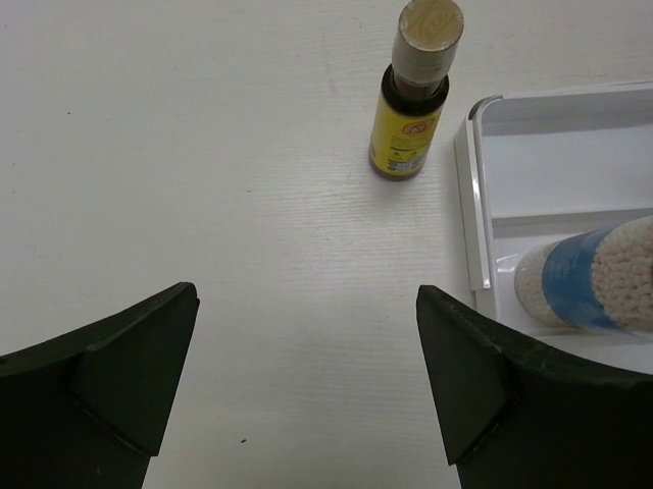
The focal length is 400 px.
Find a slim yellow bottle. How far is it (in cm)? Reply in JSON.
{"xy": [430, 31], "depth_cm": 16.8}
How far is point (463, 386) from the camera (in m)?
0.101
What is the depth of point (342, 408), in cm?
29.0
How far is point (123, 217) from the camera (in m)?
0.328
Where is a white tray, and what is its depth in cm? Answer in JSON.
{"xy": [556, 163], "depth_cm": 29.7}
